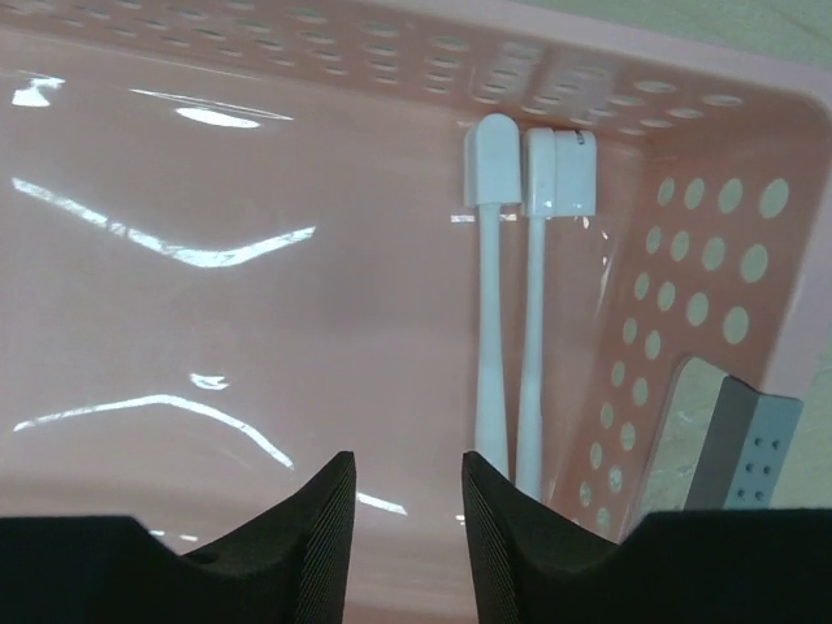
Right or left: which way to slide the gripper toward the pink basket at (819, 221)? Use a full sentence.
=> Aligning the TCP with the pink basket at (819, 221) requires a shift to the right.
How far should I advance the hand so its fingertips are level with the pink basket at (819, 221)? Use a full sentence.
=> Along where the gripper points, the separation between its tips and the pink basket at (819, 221) is 1.2 cm.
